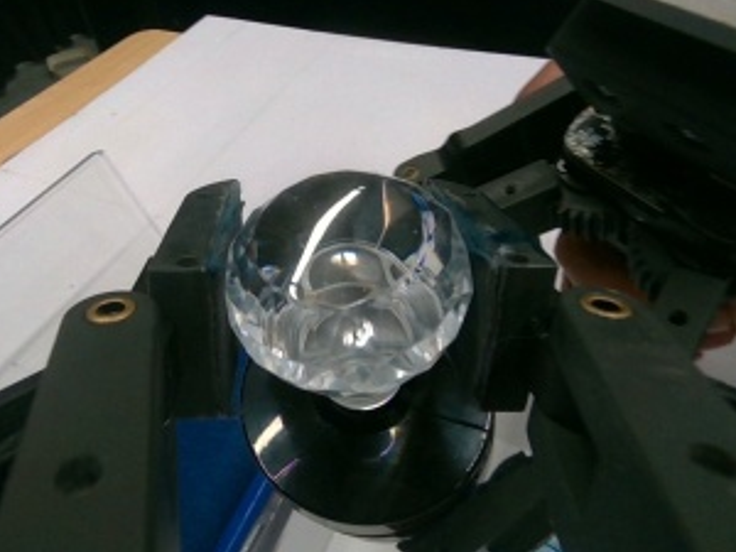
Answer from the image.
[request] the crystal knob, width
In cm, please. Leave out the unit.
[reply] 4.1
